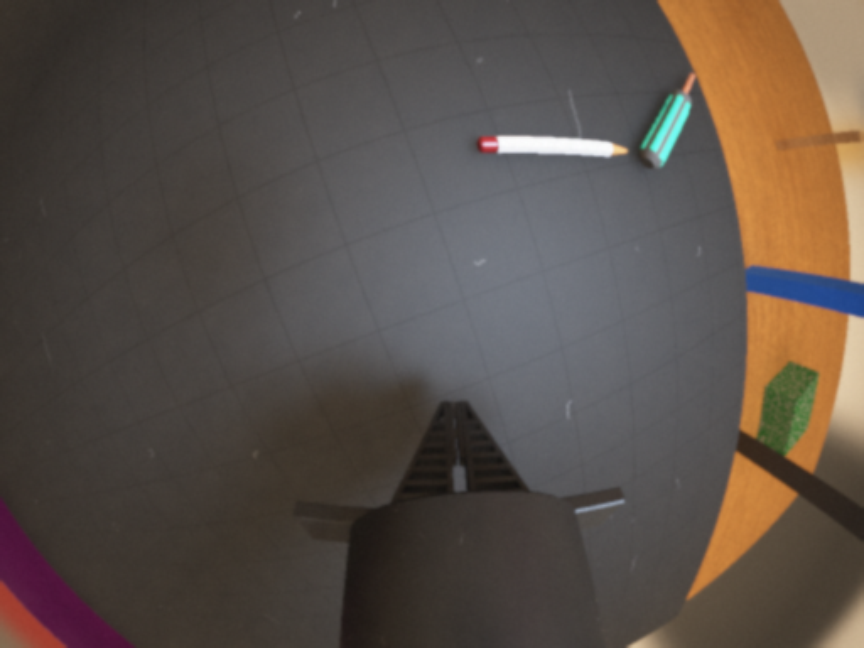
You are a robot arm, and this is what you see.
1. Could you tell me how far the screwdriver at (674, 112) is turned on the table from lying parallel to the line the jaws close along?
Around 53°.
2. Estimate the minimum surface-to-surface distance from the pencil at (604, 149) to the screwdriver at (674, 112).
Around 0.2 inches.
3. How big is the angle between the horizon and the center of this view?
Around 76°.
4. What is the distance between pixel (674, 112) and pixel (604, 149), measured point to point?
Around 2.6 inches.
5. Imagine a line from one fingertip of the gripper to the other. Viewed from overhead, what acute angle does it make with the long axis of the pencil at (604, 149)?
Around 6°.
